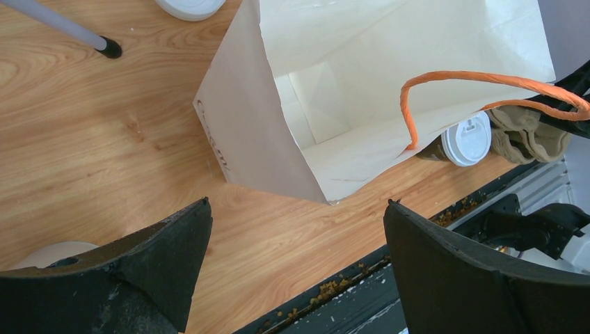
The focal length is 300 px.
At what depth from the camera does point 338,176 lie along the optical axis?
19.6cm

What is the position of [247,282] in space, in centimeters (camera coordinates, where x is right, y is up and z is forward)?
(-7.1, -15.1, 40.1)

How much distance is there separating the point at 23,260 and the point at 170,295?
0.321 metres

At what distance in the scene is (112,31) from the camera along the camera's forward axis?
339 mm

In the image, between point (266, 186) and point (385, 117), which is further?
point (385, 117)

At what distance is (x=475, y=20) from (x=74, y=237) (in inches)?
17.54

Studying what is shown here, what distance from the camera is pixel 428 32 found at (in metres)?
0.283

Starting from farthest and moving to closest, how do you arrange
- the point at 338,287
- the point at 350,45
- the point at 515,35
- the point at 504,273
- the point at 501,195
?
1. the point at 501,195
2. the point at 338,287
3. the point at 350,45
4. the point at 515,35
5. the point at 504,273

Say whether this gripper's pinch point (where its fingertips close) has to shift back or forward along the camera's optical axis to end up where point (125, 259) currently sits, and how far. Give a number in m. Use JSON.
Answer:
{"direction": "back", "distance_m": 0.074}

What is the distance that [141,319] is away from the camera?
0.082m

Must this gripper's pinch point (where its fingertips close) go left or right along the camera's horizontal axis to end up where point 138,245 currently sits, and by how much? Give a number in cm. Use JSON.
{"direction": "left", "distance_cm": 4.5}

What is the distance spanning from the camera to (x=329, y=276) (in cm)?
45.2

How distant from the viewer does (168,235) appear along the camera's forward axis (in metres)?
0.099

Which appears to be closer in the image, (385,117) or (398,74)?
(398,74)

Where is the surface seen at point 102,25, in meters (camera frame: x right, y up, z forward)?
(-0.223, 0.163, 0.335)

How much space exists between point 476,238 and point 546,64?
1.437 feet

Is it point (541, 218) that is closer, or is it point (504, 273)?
point (504, 273)

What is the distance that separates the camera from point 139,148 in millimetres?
350

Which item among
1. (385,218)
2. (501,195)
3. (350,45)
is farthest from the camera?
(501,195)

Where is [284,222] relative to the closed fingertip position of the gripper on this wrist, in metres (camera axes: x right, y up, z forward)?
(-0.020, -0.056, 0.274)

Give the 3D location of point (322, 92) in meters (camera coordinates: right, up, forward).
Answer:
(0.033, 0.115, 0.449)

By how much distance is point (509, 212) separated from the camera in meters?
0.613

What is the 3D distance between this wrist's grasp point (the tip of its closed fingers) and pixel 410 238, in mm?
56

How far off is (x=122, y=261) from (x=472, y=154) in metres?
0.464

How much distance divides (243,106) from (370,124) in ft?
0.874

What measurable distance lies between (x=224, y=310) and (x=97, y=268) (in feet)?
1.197

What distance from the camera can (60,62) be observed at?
12.59 inches
